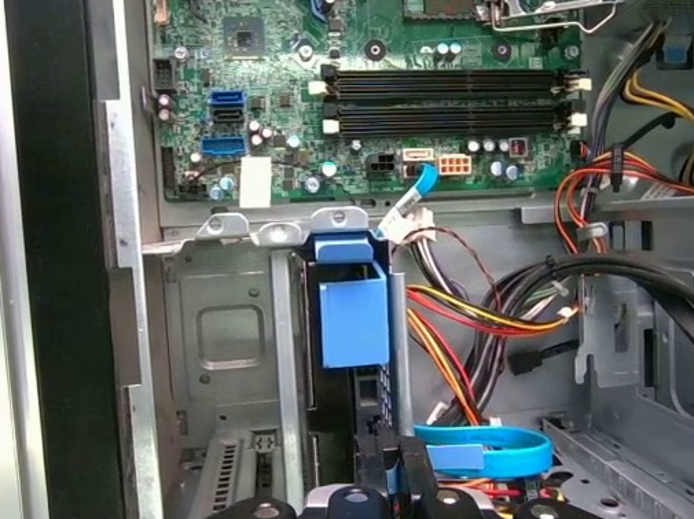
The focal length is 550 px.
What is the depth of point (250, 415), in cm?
31.4
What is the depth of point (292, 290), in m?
0.169
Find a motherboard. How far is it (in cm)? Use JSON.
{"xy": [326, 45], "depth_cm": 29.9}
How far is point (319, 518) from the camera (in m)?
0.108
